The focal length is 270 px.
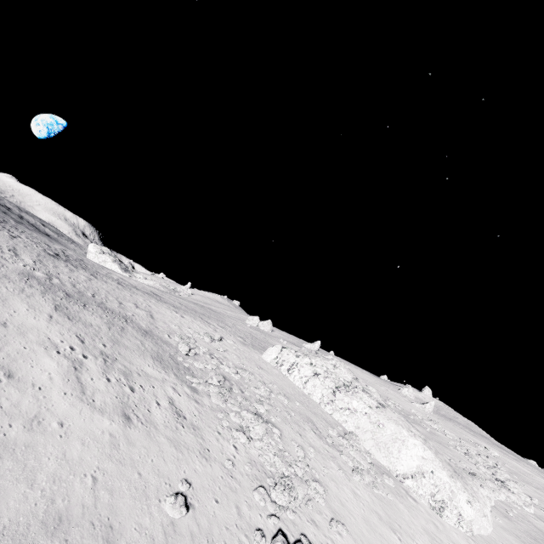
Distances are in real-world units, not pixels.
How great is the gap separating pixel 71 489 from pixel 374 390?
42483 millimetres

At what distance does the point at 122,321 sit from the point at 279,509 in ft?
62.1

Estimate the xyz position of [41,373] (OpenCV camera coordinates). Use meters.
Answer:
(-11.75, 5.17, 13.84)

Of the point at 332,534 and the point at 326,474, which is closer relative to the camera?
the point at 332,534

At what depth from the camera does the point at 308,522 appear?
583 inches

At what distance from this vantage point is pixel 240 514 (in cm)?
1309

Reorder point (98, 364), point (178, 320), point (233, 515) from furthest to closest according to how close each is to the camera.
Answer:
point (178, 320) > point (98, 364) > point (233, 515)

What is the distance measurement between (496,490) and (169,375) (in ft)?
121

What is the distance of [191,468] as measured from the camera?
13.8m

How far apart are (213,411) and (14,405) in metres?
11.0

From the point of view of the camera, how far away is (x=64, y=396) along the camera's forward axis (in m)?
13.4

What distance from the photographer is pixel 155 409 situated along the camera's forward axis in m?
16.2

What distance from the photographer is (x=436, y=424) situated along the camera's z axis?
1619 inches

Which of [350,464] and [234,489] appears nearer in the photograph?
[234,489]

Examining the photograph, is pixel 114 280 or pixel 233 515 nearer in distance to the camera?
pixel 233 515

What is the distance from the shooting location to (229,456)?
627 inches

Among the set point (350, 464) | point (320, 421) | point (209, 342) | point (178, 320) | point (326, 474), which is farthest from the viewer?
point (178, 320)

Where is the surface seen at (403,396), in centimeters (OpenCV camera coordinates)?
(2511, 2381, 5200)

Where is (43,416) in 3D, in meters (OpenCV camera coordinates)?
(-9.93, 6.27, 11.84)

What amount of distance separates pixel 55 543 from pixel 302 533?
36.7 feet

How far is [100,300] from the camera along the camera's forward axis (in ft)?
87.0

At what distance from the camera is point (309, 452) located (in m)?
20.3

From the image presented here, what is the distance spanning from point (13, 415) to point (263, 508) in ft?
40.4
